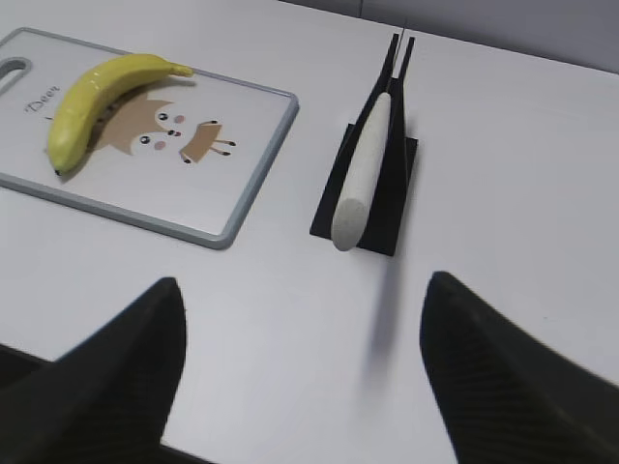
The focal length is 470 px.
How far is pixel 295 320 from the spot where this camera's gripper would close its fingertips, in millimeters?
257

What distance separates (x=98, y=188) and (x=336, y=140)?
0.771ft

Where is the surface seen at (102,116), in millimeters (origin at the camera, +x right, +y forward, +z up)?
(-214, 489, 100)

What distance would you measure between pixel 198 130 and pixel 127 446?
430mm

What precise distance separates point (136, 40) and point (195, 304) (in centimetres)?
37.1

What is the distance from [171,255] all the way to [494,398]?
35.0cm

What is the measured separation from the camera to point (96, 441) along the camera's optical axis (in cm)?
7.2

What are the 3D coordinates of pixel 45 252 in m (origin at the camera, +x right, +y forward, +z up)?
(-0.219, 0.394, -0.032)

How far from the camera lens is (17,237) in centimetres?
40.2

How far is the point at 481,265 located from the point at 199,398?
254mm

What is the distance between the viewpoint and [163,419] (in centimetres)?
10.5

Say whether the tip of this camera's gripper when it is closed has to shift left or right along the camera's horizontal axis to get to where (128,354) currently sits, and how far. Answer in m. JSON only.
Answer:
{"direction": "left", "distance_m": 0.031}

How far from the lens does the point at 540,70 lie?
0.600m

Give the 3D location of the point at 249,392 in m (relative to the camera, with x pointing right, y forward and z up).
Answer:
(-0.044, 0.336, -0.126)

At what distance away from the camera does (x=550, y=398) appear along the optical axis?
0.226 ft

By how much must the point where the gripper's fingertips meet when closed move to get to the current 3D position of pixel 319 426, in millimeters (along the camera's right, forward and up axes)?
(7, 204, -119)

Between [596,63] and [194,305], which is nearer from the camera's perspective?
[194,305]

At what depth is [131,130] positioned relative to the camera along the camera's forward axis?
0.480 meters

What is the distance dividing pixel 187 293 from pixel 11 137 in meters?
0.252

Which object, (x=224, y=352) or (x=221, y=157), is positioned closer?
(x=224, y=352)

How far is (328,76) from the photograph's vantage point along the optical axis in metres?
0.564

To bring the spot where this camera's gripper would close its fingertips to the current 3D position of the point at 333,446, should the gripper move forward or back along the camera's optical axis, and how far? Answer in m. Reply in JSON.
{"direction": "forward", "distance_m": 0.196}

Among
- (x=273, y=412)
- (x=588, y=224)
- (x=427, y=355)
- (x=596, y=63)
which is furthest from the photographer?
(x=596, y=63)

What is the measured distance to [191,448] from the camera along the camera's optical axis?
0.312 meters

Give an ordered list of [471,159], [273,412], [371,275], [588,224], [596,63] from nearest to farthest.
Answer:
[273,412] < [371,275] < [588,224] < [471,159] < [596,63]

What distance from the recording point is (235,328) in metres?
0.364

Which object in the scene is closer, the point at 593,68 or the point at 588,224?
the point at 588,224
